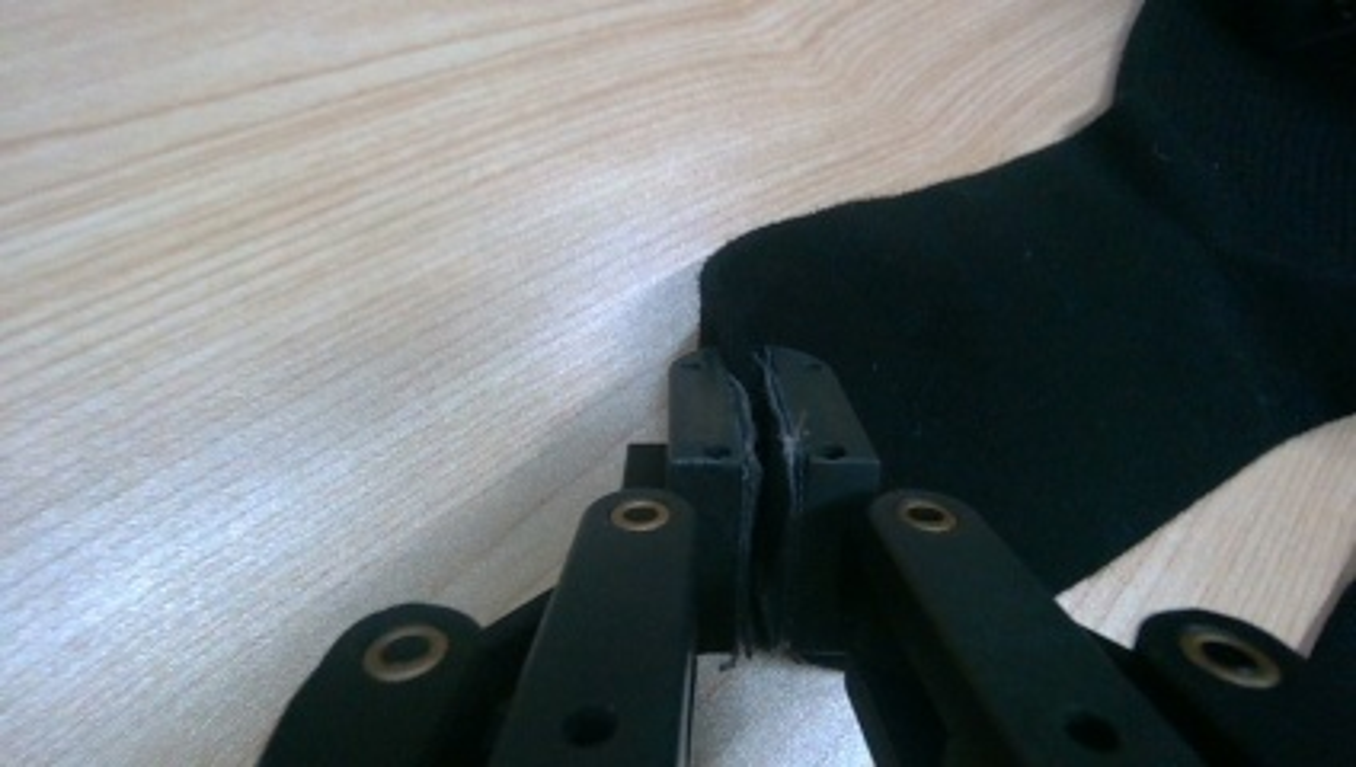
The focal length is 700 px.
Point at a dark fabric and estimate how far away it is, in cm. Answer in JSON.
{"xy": [1076, 314], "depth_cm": 13.3}
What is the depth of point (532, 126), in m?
0.134
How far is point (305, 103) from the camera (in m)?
0.125
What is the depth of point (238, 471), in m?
0.097
